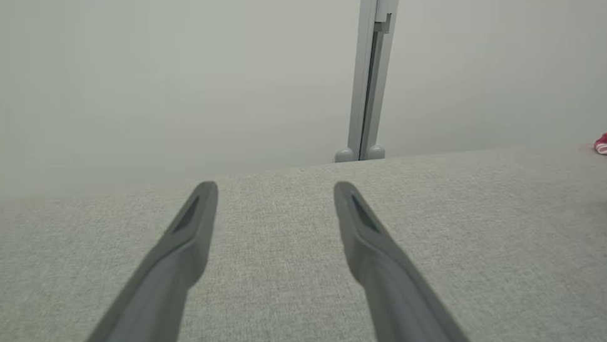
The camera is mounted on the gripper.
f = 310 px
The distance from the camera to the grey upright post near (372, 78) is 25 in.
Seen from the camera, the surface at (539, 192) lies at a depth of 12 in.
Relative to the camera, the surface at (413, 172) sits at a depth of 13 in.
